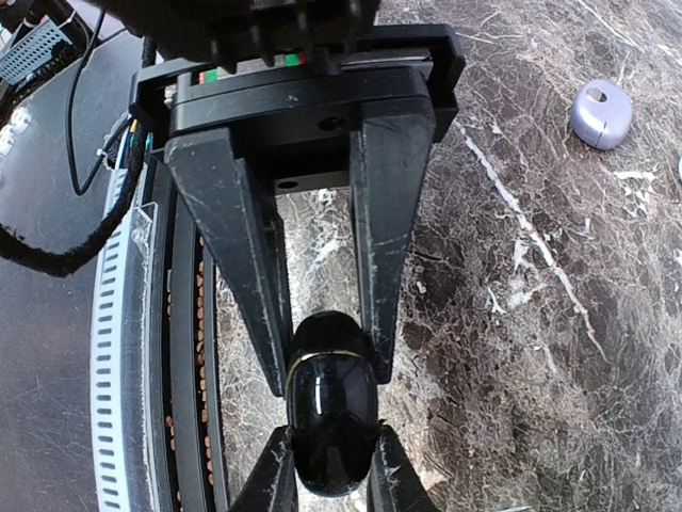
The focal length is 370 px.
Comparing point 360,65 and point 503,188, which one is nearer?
point 360,65

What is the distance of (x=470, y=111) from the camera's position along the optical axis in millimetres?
248

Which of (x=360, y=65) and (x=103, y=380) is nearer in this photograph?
(x=360, y=65)

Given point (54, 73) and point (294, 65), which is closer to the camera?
point (294, 65)

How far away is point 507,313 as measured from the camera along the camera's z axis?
19.5 centimetres

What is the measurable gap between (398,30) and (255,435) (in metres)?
0.22

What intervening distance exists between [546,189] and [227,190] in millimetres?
213

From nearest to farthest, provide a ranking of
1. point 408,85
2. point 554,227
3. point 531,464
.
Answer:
point 408,85, point 531,464, point 554,227

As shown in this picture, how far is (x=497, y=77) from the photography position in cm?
25.4

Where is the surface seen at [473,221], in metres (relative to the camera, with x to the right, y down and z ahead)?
(0.091, -0.022, 0.219)

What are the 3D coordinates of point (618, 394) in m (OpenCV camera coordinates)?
(0.171, 0.081, 0.160)

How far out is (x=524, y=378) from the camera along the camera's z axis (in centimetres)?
18.0

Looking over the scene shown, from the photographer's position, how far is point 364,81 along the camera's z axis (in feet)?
0.28

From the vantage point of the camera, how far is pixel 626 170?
20.2cm

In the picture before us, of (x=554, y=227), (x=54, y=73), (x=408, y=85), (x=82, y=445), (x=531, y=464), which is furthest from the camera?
(x=54, y=73)

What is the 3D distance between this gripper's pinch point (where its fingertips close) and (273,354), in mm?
30

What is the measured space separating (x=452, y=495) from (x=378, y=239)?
0.547ft

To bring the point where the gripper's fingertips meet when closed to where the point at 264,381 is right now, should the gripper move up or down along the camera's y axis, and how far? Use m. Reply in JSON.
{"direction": "down", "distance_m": 0.025}

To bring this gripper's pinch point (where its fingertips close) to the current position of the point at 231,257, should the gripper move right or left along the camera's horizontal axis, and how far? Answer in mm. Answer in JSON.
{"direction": "left", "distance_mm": 26}

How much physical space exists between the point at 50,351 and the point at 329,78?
344 mm

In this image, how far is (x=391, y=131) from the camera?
8.5cm

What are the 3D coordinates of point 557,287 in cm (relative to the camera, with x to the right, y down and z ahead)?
(13.8, 1.9, 19.2)

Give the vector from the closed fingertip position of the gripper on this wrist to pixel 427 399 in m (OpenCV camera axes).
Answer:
(0.054, 0.028, 0.097)

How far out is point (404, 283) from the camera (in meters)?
0.22

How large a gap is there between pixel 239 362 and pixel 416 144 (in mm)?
186

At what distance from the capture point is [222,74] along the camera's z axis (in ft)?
0.29

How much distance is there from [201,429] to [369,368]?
0.611 ft
